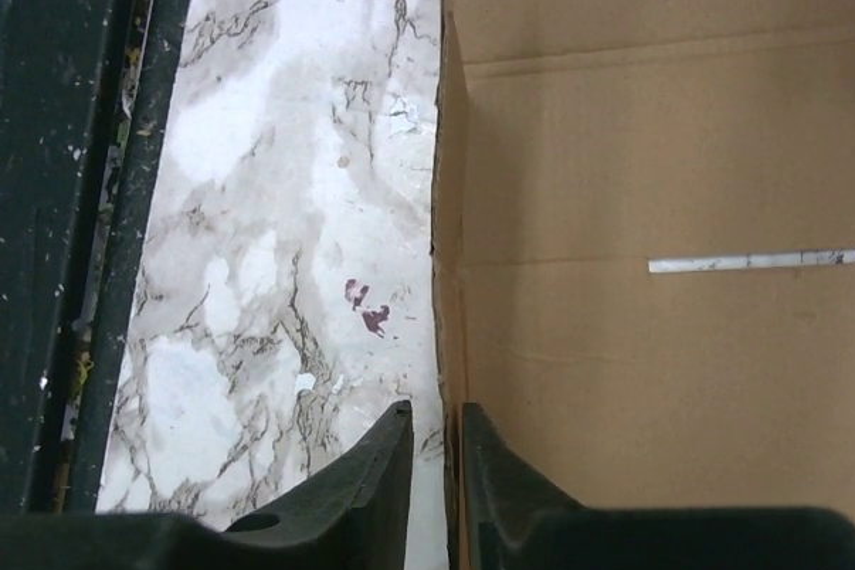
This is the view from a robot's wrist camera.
[request] to reach the cardboard at pixel (x=644, y=129) do the jaws go right?
[a] Yes [b] No
[reply] a
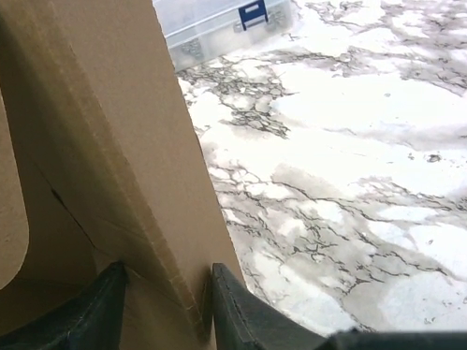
[request] to reach the cardboard at pixel (x=98, y=117) do the jaws go right?
[a] Yes [b] No
[reply] b
